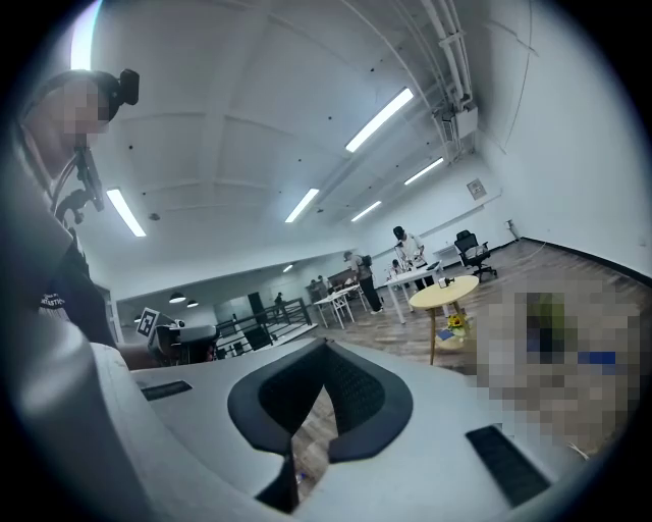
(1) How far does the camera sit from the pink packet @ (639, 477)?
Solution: I don't see any pink packet in this image.
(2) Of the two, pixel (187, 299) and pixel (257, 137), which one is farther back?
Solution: Measured from the camera, the farther of pixel (187, 299) and pixel (257, 137) is pixel (187, 299).
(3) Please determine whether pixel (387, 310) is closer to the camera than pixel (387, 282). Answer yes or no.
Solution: No.
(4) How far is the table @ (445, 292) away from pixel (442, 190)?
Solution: The 3D distance between the table @ (445, 292) and pixel (442, 190) comes to 5.26 m.
